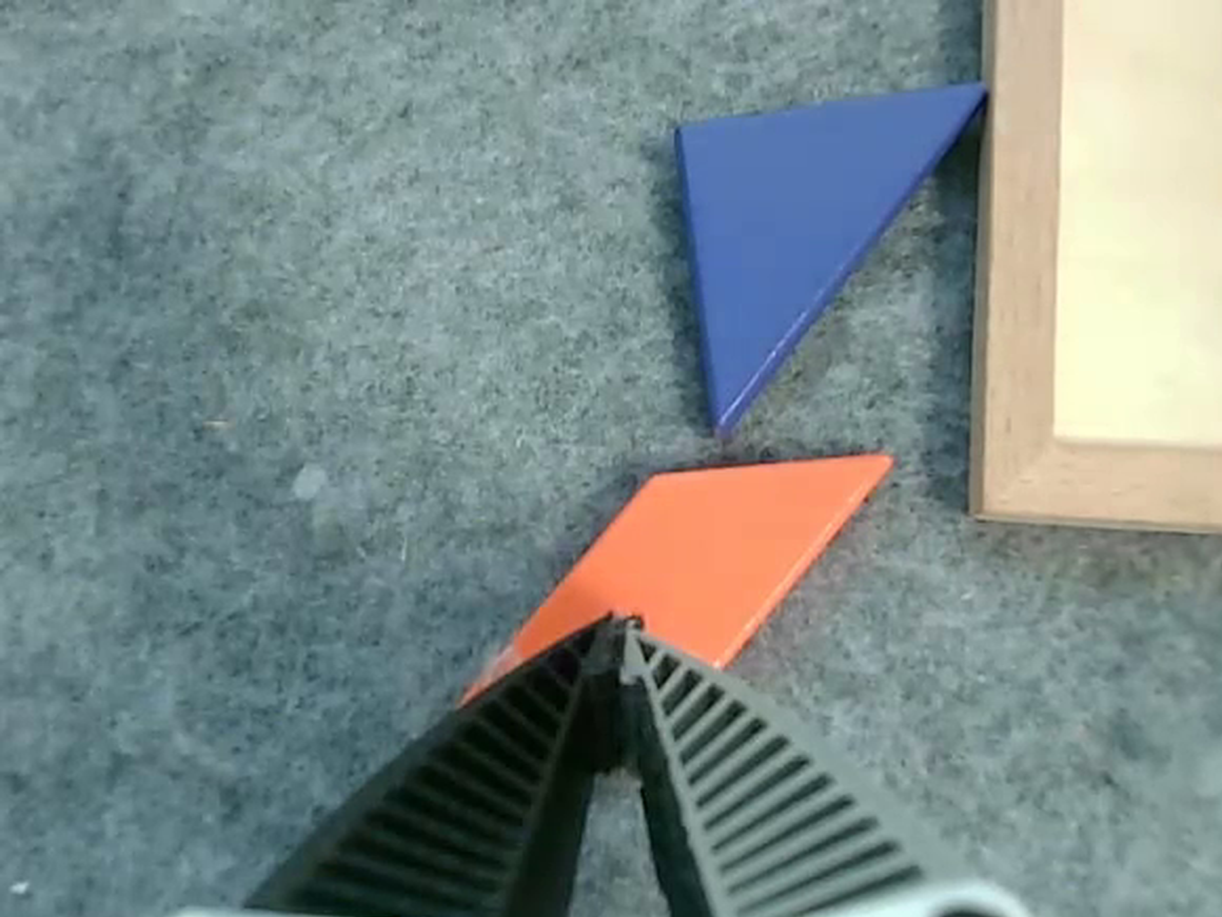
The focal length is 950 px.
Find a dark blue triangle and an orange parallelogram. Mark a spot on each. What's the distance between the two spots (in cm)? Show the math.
Dark blue triangle: pixel (799, 211), depth ~ 13.9 cm
Orange parallelogram: pixel (725, 551), depth ~ 13.1 cm
Gap across the image ~ 5.0 cm
Depth gap = 13.9 - 13.1 = 0.8 cm
Distance = sqrt(gap across the image**2 + depth gap**2) = sqrt(5.0**2 + 0.8**2) = 5.1 cm
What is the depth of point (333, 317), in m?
0.153
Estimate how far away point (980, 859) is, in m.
0.130
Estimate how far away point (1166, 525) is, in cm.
12.8
